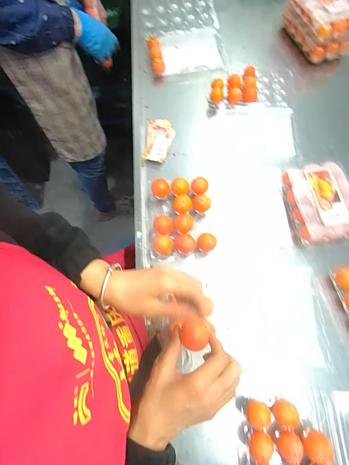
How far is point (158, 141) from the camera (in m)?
0.645
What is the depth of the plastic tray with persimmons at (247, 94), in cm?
69.6
